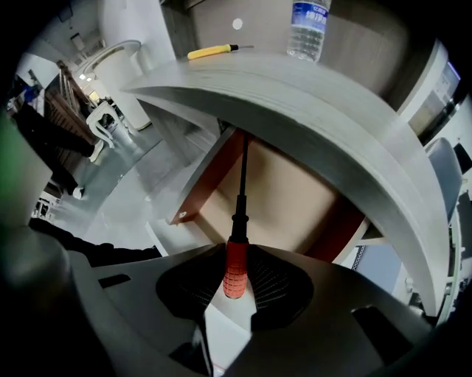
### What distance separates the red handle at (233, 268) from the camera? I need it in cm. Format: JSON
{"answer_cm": 9.4}

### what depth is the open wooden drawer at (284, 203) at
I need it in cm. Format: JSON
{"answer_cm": 14.9}

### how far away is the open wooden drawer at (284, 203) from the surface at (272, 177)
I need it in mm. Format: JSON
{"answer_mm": 40}

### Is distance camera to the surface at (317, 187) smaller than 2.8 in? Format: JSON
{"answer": false}

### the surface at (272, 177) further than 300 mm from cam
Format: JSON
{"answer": false}

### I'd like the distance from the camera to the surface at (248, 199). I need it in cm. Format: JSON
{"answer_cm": 16.3}

